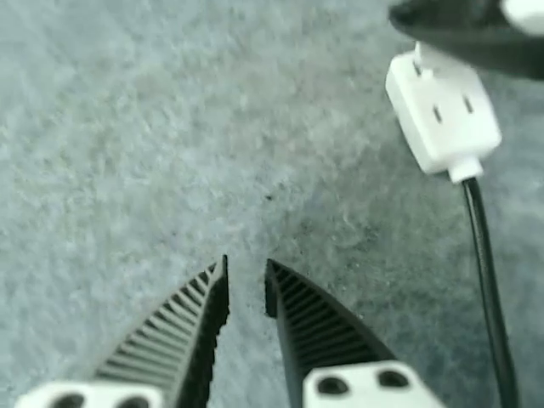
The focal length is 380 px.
Camera distance of the spot at x=37, y=39? In centimetres, please.
=> 23 cm.
What's the camera depth reading for the spot at x=127, y=378? In centimetres, please.
=> 8 cm.
How far would I have to move to get from the spot at x=104, y=220 to the spot at x=456, y=121 in a straight line? In centimetres, please.
=> 16 cm.
I'm wondering how far the spot at x=20, y=118 is from the spot at x=432, y=246. In centimetres, please.
=> 22 cm.
How far into the scene is the spot at x=456, y=121, counting from the camera? In centimetres, please.
=> 15 cm.
distance from camera to the spot at x=432, y=246? In centimetres, please.
=> 16 cm.
